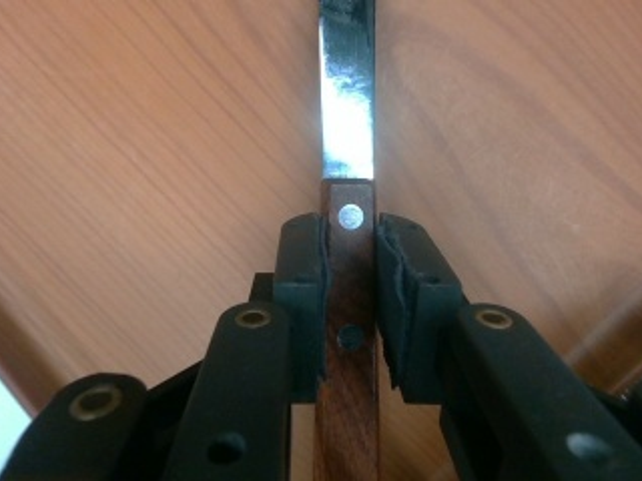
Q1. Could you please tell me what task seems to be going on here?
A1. The gripper seems to be grasping a metal utensil by its wooden handle.

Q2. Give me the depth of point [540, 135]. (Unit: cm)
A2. 12.5 centimetres.

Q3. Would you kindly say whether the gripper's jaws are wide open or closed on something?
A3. Closed on a handle

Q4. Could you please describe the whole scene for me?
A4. Two black gripper jaws hold the dark wooden handle of a utensil that looks like a knife, with round metal rivets in the handle. Its shiny, flat metal blade points towards the top of the photo. Behind it is a light brown surface with a diagonal wood grain.

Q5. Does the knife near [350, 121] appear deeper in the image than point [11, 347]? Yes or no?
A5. No.

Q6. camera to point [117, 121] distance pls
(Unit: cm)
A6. 12.7 centimetres.

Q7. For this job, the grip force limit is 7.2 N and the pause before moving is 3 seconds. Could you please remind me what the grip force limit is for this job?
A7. The grip force limit is 7.2 N.

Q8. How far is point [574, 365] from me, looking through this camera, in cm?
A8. 12.0 centimetres.

